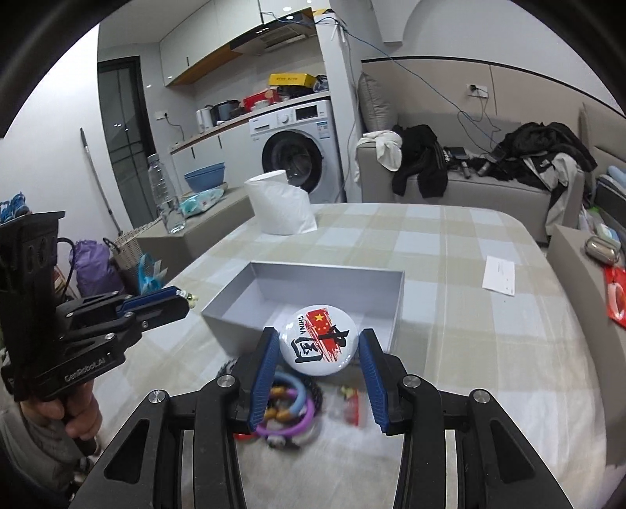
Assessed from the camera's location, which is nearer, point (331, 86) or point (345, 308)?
point (345, 308)

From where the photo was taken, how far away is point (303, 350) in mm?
119

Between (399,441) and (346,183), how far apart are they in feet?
4.91

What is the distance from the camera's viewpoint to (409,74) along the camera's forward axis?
1240 millimetres

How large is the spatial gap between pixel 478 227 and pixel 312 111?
1.28 meters

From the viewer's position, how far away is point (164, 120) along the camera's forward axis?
5.672 ft

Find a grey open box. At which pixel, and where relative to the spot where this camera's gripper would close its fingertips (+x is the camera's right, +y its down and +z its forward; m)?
(235,298), offset (-0.099, -0.007, 0.137)

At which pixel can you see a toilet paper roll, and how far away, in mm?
(280,206), 486 mm

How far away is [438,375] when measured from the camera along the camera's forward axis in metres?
0.19

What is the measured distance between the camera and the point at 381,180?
1.15 meters

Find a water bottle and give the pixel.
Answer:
(166, 196)

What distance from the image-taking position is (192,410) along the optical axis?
0.06 meters

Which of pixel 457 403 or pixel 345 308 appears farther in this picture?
pixel 345 308

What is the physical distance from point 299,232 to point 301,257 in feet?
0.34

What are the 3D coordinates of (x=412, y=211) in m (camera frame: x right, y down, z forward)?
(0.206, -0.137, 0.500)

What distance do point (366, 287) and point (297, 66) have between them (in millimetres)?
2202

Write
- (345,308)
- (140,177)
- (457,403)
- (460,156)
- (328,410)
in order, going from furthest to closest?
1. (140,177)
2. (460,156)
3. (345,308)
4. (328,410)
5. (457,403)

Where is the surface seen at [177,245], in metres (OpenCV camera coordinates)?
(-0.363, -0.068, 0.535)

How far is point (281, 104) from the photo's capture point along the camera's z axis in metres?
1.30

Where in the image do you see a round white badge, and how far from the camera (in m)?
(319,345), 0.121 m

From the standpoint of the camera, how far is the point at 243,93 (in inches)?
70.74

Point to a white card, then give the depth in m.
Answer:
(499,276), 0.272 m
